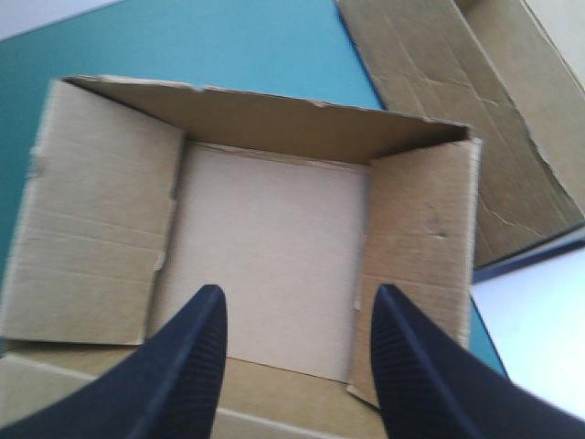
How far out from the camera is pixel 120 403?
68mm

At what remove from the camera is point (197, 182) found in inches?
15.02

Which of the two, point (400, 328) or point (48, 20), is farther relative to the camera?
point (48, 20)

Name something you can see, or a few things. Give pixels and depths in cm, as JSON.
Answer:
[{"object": "tray floor", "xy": [275, 238], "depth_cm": 36.5}]

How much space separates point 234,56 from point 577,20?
318 millimetres

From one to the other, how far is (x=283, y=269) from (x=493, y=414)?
0.970ft

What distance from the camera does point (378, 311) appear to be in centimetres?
10.9

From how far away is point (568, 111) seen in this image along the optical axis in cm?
33.9

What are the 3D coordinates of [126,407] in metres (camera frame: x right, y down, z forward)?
(-0.024, 0.031, 0.067)

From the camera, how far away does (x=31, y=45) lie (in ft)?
1.39

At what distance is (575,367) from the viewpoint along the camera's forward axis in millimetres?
349

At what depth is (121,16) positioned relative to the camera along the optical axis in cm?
42.6

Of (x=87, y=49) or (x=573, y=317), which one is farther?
(x=87, y=49)

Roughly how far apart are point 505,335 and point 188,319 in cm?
33.4

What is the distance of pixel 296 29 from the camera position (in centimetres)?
41.3

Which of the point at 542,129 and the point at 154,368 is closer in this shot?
the point at 154,368

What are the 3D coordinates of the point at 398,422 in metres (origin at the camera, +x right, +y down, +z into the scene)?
(0.023, 0.047, 0.096)

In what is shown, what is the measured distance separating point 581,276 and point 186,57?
0.38m
